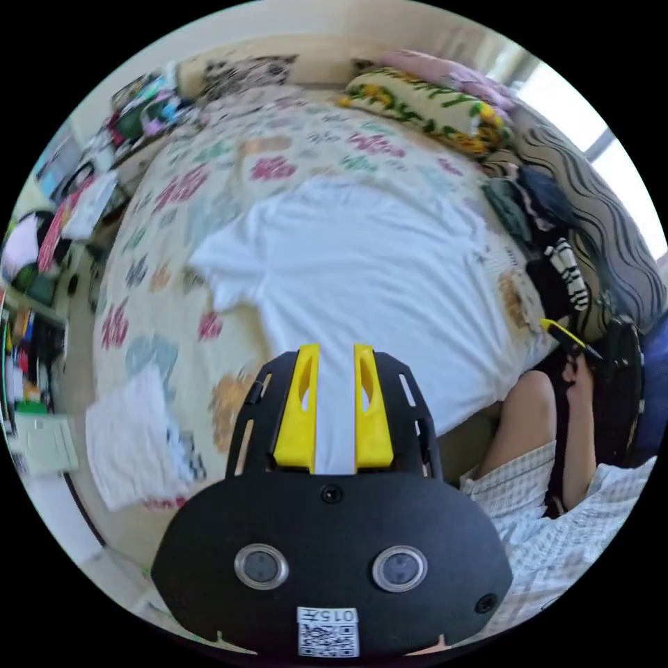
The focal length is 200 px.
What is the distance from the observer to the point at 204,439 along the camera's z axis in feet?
0.862

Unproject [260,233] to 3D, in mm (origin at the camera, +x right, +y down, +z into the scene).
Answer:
(-153, -219, 346)

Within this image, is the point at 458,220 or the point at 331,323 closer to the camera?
the point at 331,323

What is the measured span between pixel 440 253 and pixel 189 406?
23.11 inches

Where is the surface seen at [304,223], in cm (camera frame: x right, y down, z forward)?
(-6.5, -24.1, 35.8)

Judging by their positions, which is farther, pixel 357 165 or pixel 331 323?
pixel 357 165

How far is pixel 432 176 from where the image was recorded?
0.456 metres

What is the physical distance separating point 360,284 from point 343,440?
0.881ft

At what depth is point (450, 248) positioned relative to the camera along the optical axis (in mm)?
385

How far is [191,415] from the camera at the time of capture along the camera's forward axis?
0.269 meters

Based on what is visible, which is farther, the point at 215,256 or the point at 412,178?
the point at 412,178

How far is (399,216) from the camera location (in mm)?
382

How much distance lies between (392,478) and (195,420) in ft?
1.155

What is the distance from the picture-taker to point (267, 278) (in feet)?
1.084

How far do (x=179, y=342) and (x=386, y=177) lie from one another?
0.635 m

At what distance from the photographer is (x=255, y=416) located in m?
0.074

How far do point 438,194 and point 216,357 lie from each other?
69.7cm

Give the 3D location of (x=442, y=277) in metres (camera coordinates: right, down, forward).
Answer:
(0.225, -0.133, 0.364)

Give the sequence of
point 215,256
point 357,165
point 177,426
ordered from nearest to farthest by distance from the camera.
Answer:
point 177,426 → point 215,256 → point 357,165

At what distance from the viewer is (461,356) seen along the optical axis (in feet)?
1.111

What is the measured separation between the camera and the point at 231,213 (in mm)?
350

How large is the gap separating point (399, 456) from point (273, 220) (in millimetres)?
445

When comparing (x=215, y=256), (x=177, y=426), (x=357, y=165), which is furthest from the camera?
(x=357, y=165)
